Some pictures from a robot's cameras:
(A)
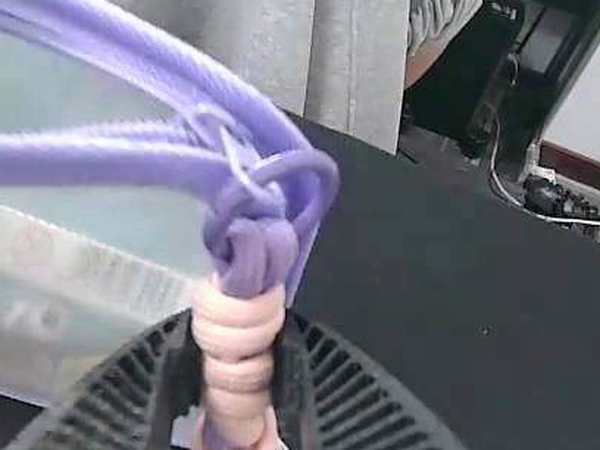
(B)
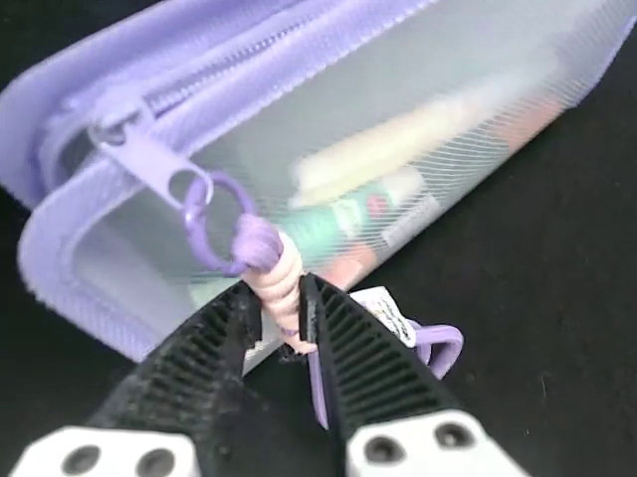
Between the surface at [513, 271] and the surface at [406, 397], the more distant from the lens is the surface at [513, 271].
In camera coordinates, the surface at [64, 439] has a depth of 7.7 centimetres.
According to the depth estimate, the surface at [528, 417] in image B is 23.0 centimetres from the camera.
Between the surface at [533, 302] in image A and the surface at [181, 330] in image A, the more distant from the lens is the surface at [533, 302] in image A.
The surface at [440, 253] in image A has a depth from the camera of 37.3 centimetres.
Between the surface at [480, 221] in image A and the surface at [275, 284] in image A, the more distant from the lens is the surface at [480, 221] in image A.
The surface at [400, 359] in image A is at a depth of 32.2 centimetres.
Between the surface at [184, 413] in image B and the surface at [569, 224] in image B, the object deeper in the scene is the surface at [569, 224] in image B.
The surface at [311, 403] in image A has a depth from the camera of 10.5 centimetres.
